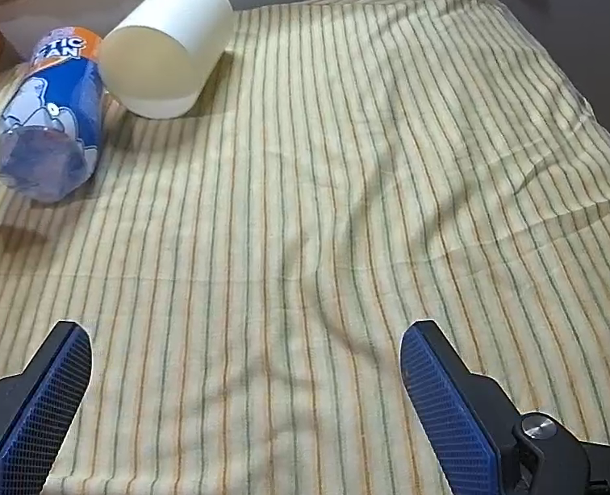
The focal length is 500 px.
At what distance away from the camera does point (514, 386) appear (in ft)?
0.600

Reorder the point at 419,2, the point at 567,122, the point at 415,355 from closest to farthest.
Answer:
1. the point at 415,355
2. the point at 567,122
3. the point at 419,2

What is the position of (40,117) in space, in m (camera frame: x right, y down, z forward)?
(-0.141, -0.068, 0.232)

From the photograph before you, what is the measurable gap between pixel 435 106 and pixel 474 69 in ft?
0.182

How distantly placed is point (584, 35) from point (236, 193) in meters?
0.499

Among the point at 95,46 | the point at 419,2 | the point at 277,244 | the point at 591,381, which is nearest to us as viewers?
the point at 591,381

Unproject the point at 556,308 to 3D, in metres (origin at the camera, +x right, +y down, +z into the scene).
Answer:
(0.112, 0.029, 0.201)

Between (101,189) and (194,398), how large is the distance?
149 millimetres

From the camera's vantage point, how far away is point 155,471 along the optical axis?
175mm

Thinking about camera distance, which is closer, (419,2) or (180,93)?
(180,93)

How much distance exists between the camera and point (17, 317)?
22.3 centimetres

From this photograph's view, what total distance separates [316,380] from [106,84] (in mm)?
231

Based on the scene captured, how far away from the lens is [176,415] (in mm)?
189

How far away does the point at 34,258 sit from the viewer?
247 mm

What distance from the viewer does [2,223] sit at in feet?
0.873

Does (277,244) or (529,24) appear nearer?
(277,244)

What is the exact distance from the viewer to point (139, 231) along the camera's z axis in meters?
0.252

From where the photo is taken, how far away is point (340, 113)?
29.6 cm

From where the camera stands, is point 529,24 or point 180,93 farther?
point 529,24

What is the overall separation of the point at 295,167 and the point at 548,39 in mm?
419

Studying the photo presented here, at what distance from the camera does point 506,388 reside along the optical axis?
183 millimetres

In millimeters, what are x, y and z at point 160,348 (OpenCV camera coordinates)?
(-62, 46, 210)

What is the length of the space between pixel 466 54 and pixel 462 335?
0.221 metres
